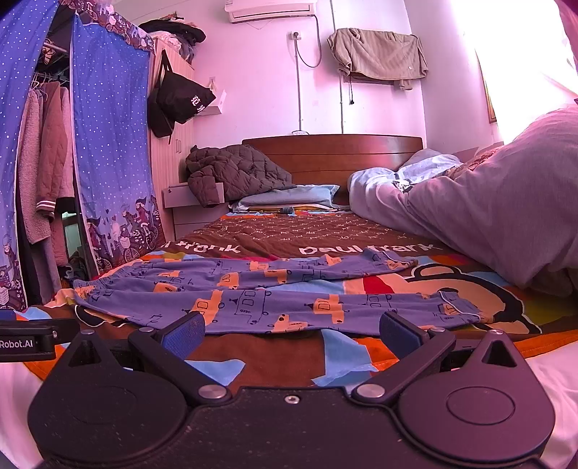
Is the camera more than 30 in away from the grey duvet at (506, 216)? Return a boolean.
False
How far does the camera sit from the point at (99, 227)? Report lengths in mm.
The point at (99, 227) sits about 928 mm away.
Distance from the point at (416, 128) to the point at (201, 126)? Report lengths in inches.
Looks like 74.9 in.
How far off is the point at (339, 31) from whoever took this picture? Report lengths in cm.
The point at (339, 31) sits about 174.0 cm away.
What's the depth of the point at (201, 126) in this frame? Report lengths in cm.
Roughly 212.7 cm.
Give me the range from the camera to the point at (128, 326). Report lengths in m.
Depth: 0.296 m.
